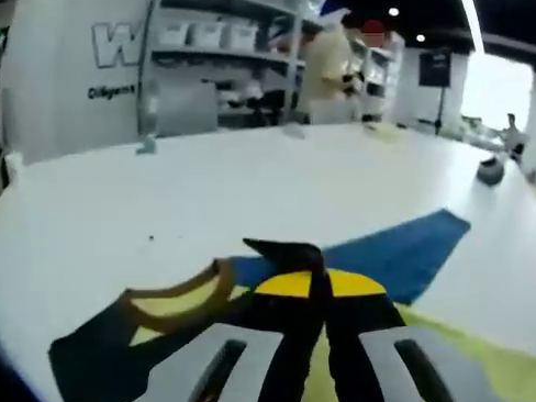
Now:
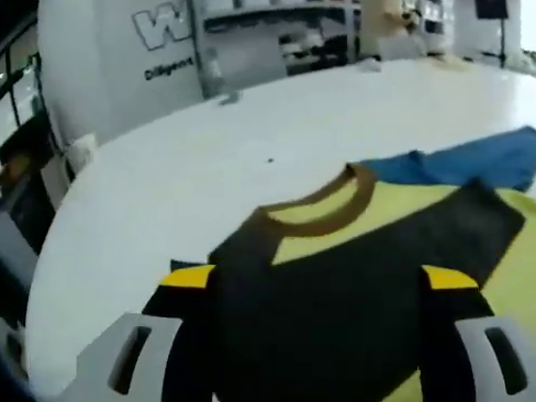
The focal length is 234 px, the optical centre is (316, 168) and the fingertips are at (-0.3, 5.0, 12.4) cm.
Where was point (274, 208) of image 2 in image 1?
[138, 294]
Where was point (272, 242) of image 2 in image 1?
[130, 329]
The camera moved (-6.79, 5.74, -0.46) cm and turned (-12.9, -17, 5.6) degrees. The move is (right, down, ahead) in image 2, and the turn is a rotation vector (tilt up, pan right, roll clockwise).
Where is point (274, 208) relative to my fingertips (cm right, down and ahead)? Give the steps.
Same point in image 1: (138, 294)
Lens distortion: too large to triangulate
Depth: about 23.5 cm
Right of the camera: about -4.4 cm
Down from the camera: about 4.1 cm
From the fingertips = (right, down, depth) - fingertips = (-4.4, 4.1, 23.5) - (-0.3, 5.0, 12.4) = (-4.1, -0.9, 11.1) cm
Is that point where the fingertips would close? no
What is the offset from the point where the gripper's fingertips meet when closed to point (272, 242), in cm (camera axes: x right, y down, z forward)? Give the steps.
Same point in image 1: (130, 329)
Lens distortion: too large to triangulate
Depth: about 19.6 cm
Right of the camera: about -3.8 cm
Down from the camera: about 6.5 cm
From the fingertips = (right, down, depth) - fingertips = (-3.8, 6.5, 19.6) - (-0.3, 5.0, 12.4) = (-3.5, 1.5, 7.2) cm
Is that point where the fingertips would close? no
